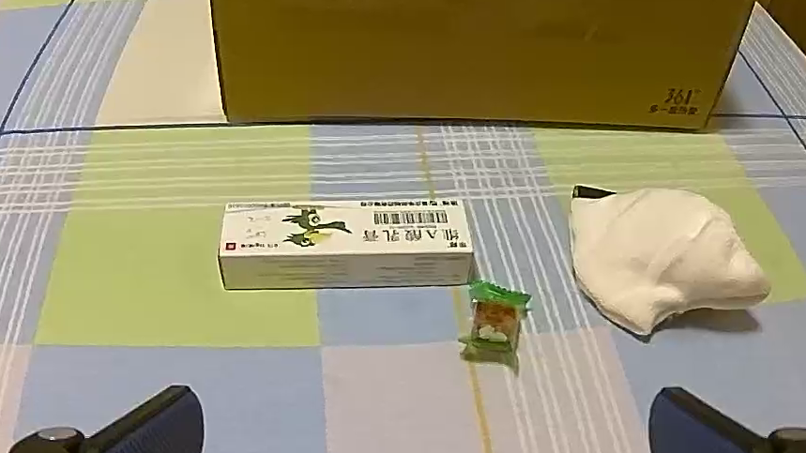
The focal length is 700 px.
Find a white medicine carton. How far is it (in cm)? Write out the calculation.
Pixel: (346, 243)
Endpoints: (218, 247), (472, 242)
Apparent size = √((472 − 218)² + (247 − 242)²) = 254 px
Real size ≈ 12.4 cm
Depth = focal length × real size ÷ apparent size = 700 × 12.4 ÷ 254 = 34.2 cm
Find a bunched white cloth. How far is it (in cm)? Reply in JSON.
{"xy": [660, 258], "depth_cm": 33.6}
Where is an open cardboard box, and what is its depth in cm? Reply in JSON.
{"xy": [483, 41], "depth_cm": 40.5}
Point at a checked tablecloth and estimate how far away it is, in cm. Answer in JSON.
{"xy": [144, 305], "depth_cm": 33.1}
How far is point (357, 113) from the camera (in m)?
0.440
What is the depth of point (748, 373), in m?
0.333
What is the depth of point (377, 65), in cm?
41.4
